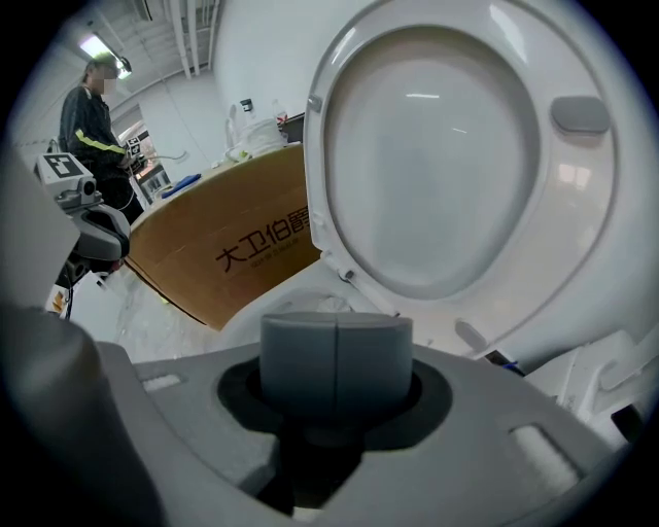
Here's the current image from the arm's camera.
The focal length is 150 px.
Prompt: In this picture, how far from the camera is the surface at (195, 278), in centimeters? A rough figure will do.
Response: Depth: 39 cm.

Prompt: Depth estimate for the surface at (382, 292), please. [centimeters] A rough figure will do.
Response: 27 cm or so.

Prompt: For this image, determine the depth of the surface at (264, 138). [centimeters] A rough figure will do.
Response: Around 36 cm.

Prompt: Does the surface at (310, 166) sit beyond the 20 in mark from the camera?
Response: no

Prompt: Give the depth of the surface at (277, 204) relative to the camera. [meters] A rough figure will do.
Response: 0.45 m, roughly.

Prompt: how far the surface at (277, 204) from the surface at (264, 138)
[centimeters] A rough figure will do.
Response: About 20 cm, straight-line.

